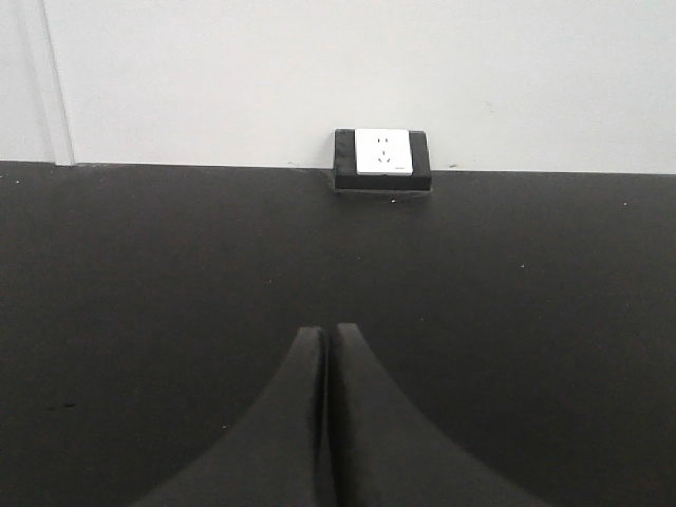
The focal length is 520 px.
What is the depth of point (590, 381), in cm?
44.5
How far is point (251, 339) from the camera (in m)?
0.477
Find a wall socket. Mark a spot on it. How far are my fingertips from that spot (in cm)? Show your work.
Where the fingertips would meet: at (327, 360), depth ≈ 12.0 cm
Wall socket: at (381, 148), depth ≈ 80.5 cm
Forward = object depth - fingertip depth = 80.5 - 12.0 = 68.5 cm
Right of the fingertips ≈ 8.5 cm
Down from the fingertips ≈ -15.8 cm
Total distance = sqrt(forward^2 + right^2 + down^2) = sqrt(68.5^2 + 8.5^2 + (-15.8)^2) = 70.8 cm
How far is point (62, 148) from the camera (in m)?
0.837
